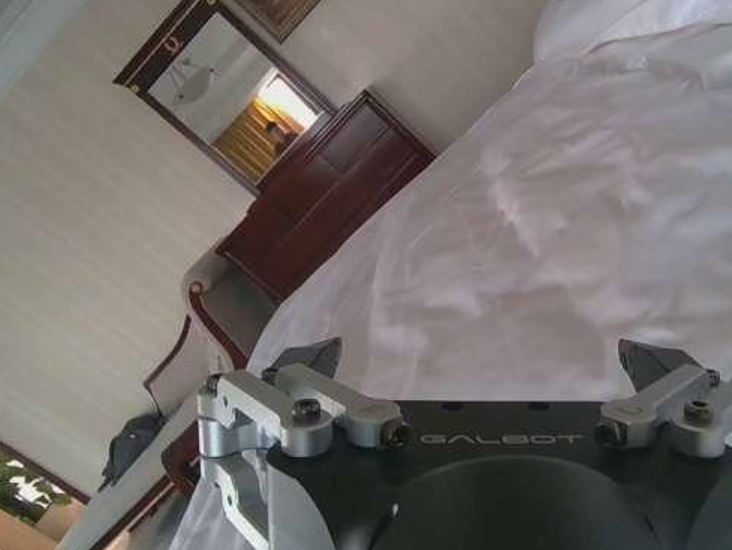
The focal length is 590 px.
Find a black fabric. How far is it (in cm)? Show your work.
Pixel: (141, 429)
Opposite edges: (102, 474), (154, 414)
Size in the image = sqrt((154 - 102)^2 + (474 - 414)^2) = 79 px
Real size: about 46.1 cm
Distance = focal length * real size / size in the image = 590 * 46.1 / 79 = 344.3 cm
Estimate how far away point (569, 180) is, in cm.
67.3
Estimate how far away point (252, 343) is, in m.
3.03
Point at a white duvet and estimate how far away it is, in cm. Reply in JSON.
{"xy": [704, 177], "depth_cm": 48.3}
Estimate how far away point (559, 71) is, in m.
1.20
